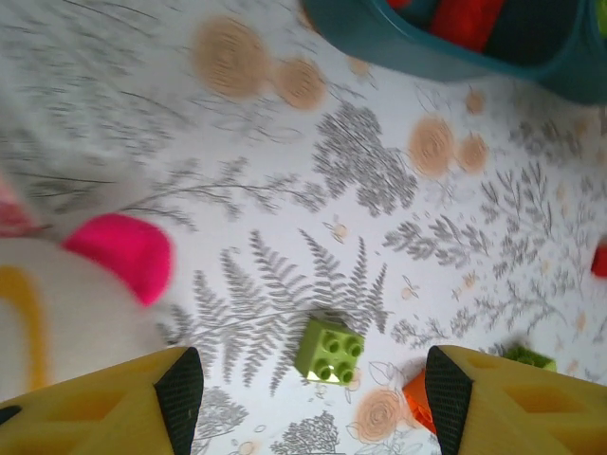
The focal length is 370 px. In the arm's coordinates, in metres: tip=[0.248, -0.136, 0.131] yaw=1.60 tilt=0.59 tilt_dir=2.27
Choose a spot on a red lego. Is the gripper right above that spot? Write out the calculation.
Red lego: at (465, 23)
Where the gripper would land: (209, 274)
Offset right in the image: about 0.157 m
Offset up in the image: about 0.147 m
Image right, in the arm's axes = (cos(yaw), sin(yaw)) = (cos(1.60), sin(1.60)) = (-0.029, 1.000)
Image up, in the arm's axes = (-sin(yaw), cos(yaw)) = (-1.000, -0.029)
Move = offset right * image right + offset up * image up = 0.157 * (-0.029, 1.000) + 0.147 * (-1.000, -0.029) = (-0.152, 0.153) m
Goal = tip + move = (0.248, -0.136) + (-0.152, 0.153) = (0.096, 0.017) m
Distance to move = sqrt((-0.152)^2 + 0.153^2) = 0.216 m
Lined up (within 0.02 m)? 0.216 >= 0.02, so no
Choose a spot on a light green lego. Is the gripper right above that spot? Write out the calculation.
Light green lego: at (329, 351)
Where the gripper would land: (209, 274)
Offset right in the image: about 0.062 m
Offset up in the image: about -0.047 m
Image right, in the arm's axes = (cos(yaw), sin(yaw)) = (cos(1.60), sin(1.60)) = (-0.029, 1.000)
Image up, in the arm's axes = (-sin(yaw), cos(yaw)) = (-1.000, -0.029)
Move = offset right * image right + offset up * image up = 0.062 * (-0.029, 1.000) + (-0.047) * (-1.000, -0.029) = (0.045, 0.063) m
Goal = tip + move = (0.248, -0.136) + (0.045, 0.063) = (0.293, -0.073) m
Distance to move = sqrt(0.045^2 + 0.063^2) = 0.077 m
Lined up (within 0.02 m)? 0.077 >= 0.02, so no
